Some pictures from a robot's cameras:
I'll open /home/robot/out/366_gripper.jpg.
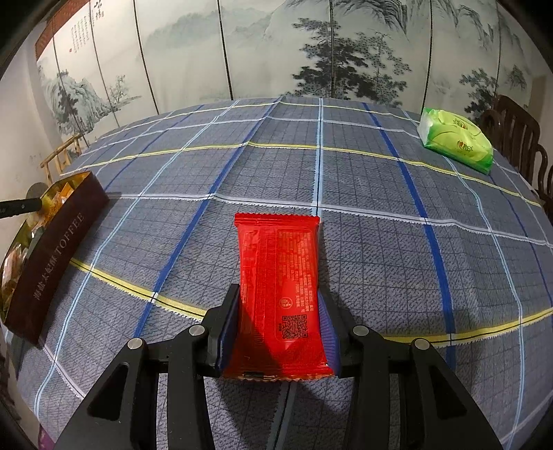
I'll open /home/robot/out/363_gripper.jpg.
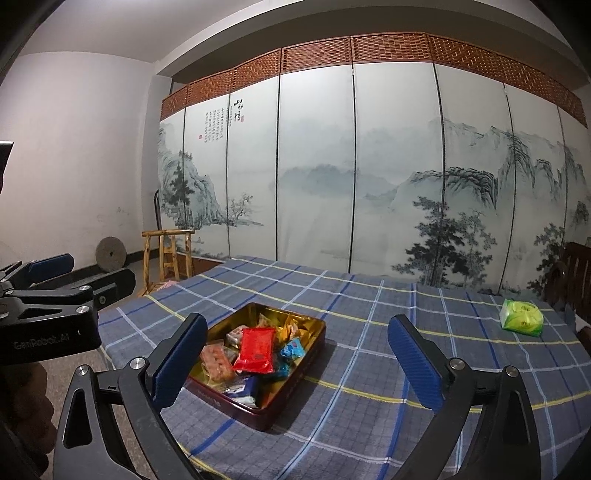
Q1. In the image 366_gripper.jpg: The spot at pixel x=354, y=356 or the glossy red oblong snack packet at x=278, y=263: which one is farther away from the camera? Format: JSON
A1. {"estimate": "glossy red oblong snack packet at x=278, y=263"}

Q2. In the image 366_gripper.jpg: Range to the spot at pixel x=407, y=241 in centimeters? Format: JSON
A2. {"estimate_cm": 14.8}

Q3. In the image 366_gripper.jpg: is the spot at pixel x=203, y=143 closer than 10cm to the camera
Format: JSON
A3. {"estimate": false}

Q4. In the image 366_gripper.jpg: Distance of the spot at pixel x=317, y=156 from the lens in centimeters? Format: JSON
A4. {"estimate_cm": 23.6}

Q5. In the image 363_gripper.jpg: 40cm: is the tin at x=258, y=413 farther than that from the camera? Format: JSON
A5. {"estimate": false}

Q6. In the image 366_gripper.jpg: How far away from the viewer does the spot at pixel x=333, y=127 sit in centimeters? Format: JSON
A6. {"estimate_cm": 29.5}

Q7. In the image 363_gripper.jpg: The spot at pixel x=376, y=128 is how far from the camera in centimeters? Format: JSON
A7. {"estimate_cm": 105.2}

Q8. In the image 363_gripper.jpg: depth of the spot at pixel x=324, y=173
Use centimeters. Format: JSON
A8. {"estimate_cm": 125.2}

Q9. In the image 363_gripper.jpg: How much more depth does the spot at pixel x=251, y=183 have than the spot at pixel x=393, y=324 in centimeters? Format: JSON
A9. {"estimate_cm": 140.1}

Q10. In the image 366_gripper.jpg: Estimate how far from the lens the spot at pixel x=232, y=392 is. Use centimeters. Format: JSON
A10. {"estimate_cm": 9.2}

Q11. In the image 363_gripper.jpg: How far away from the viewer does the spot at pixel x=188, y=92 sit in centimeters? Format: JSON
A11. {"estimate_cm": 155.5}

